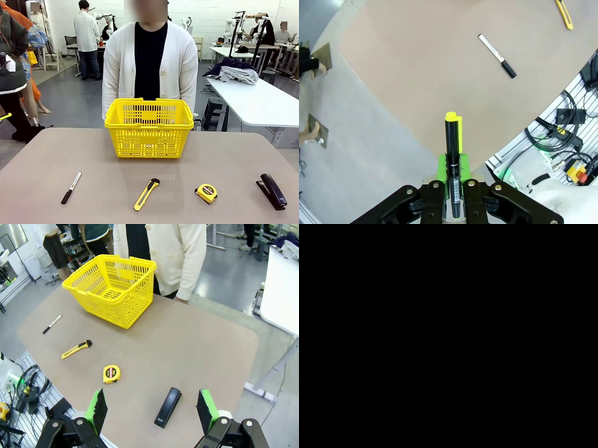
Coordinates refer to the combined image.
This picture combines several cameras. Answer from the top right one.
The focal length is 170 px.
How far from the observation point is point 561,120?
1.738ft

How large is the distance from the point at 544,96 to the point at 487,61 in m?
0.18

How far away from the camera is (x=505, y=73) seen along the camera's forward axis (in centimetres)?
40.2

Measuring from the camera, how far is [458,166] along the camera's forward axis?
0.446 ft

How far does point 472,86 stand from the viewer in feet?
1.37

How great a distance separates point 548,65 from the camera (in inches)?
15.09

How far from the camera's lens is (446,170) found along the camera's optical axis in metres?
0.12

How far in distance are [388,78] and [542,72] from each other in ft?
1.36

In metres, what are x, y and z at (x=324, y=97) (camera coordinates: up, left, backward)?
(0.171, 1.297, -1.438)

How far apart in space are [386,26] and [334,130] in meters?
1.56

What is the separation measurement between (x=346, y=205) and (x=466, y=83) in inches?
93.43

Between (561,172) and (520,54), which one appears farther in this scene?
(561,172)

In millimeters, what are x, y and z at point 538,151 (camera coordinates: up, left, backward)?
(-140, -337, -552)

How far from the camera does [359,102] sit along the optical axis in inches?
55.09

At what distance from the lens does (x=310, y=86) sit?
1437 millimetres

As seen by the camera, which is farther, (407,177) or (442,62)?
(407,177)
